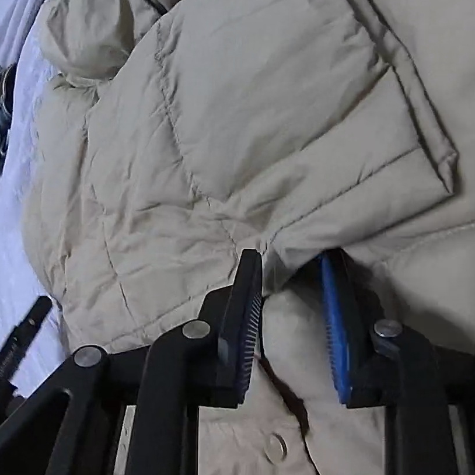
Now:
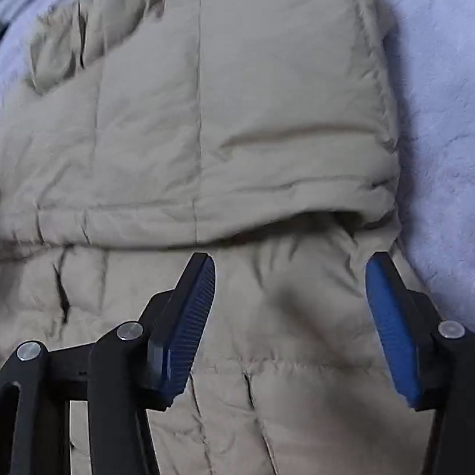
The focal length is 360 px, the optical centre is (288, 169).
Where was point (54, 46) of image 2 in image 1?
[86, 1]
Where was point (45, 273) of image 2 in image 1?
hidden
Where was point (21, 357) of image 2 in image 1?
on the gripper
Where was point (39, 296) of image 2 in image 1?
hidden
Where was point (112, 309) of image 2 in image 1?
hidden
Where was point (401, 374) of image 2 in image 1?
on the gripper
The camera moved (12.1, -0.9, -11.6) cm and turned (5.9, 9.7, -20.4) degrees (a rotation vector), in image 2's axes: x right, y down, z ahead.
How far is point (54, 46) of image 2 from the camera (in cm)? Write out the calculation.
Same point in image 1: (86, 1)
Lens distortion: too large to triangulate
Depth ≈ 29.4 cm
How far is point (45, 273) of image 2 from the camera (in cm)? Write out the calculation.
Same point in image 1: hidden, so can't triangulate
Depth ≈ 23.7 cm
